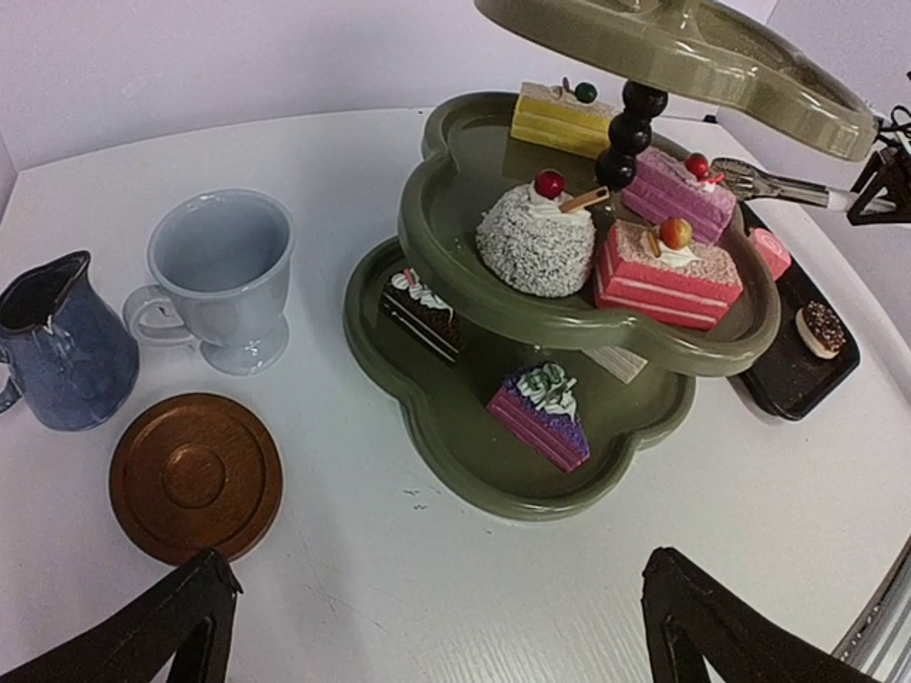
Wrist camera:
What's the straight-line gap from fingertip to the brown saucer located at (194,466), in cm?
22.3 centimetres.
Where is the dark-blue cup left-right relative to the gripper fingers, and how far, in cm?
Left 22.0 centimetres.
How far does the olive-green three-tier stand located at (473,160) sit from the gripper fingertips, in cm?
23.9 centimetres.
